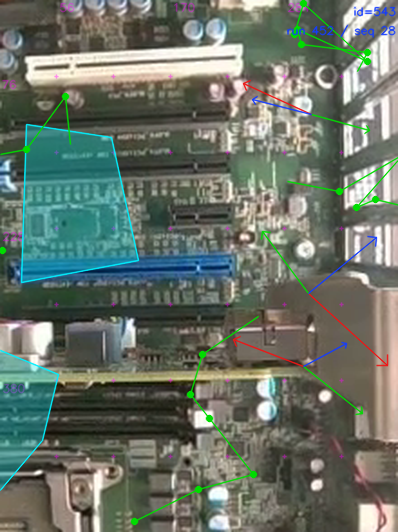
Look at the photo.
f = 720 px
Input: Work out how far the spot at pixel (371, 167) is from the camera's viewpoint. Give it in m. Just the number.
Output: 0.258
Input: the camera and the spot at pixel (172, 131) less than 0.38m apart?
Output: yes
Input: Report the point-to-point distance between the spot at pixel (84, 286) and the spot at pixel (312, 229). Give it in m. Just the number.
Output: 0.097
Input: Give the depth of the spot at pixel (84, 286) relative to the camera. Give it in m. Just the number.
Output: 0.297
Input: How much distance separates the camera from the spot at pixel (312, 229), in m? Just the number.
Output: 0.303
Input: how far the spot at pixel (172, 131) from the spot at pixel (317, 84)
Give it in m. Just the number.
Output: 0.061
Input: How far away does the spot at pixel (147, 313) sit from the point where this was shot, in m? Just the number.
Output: 0.298
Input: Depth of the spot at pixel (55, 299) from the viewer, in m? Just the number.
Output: 0.297
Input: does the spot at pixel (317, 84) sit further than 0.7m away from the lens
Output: no
